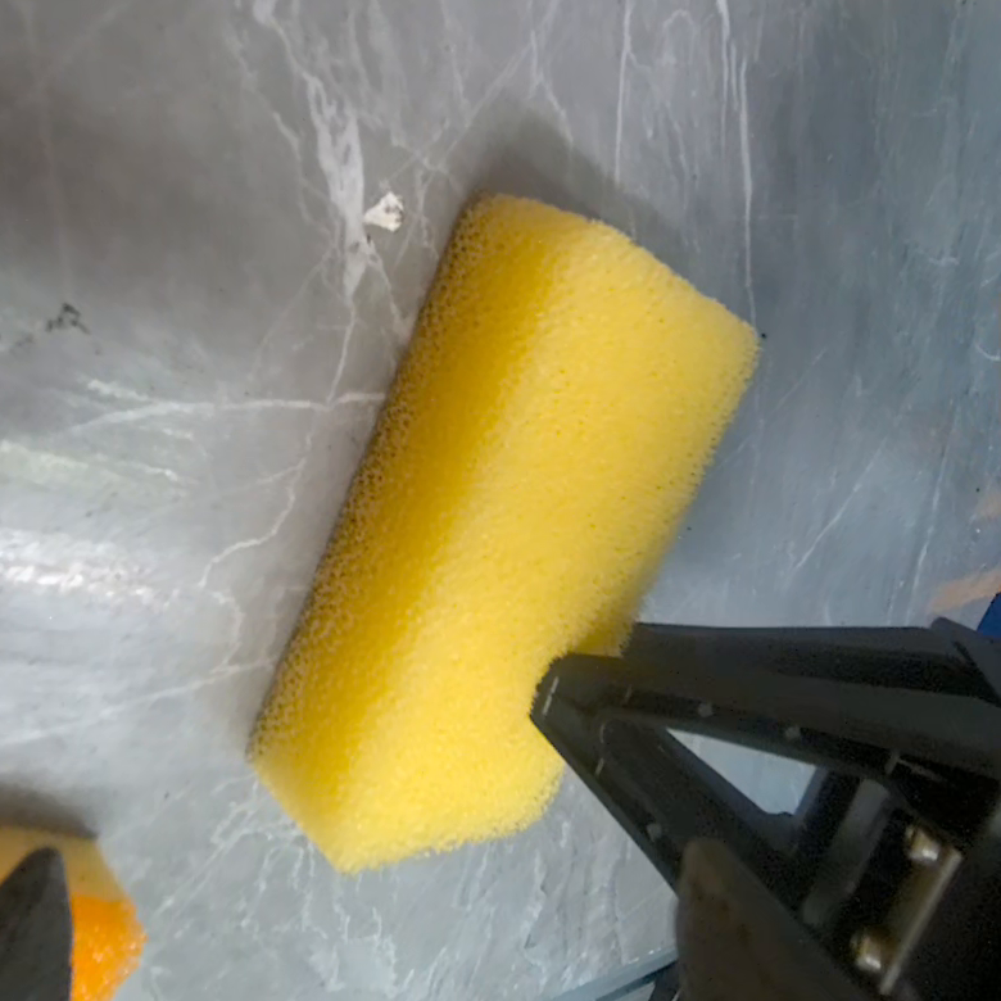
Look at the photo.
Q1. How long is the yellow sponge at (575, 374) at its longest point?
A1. 0.114 m.

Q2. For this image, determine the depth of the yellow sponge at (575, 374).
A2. 0.144 m.

